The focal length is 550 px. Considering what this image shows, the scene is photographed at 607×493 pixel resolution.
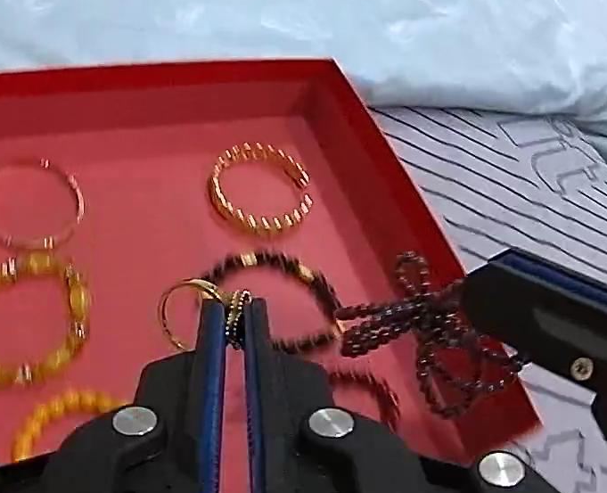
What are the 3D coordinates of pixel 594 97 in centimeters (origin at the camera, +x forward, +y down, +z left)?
(45.8, -13.0, -28.3)

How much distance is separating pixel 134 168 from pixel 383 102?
0.581ft

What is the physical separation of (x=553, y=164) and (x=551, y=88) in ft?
0.24

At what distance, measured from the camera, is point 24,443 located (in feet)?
0.62

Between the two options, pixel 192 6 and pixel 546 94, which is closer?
pixel 192 6

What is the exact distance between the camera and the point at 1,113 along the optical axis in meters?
0.26

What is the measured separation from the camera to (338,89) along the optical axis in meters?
0.32

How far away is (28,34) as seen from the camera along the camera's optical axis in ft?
0.91

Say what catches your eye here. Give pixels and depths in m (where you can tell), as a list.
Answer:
- gold hoop earring [182, 307]
- dark purple bead strand [421, 333]
- red tray [135, 93]: 0.284 m

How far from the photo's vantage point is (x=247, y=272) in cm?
27.3

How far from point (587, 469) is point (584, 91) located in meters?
0.34

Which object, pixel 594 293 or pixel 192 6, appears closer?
pixel 594 293

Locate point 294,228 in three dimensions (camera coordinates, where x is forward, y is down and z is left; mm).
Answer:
(298, -10, 5)

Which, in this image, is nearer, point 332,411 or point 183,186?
point 332,411

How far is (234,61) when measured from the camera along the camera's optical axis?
0.960ft

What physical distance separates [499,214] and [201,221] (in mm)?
199

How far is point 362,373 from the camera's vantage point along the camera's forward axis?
25.4 centimetres

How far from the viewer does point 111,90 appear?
0.905 feet
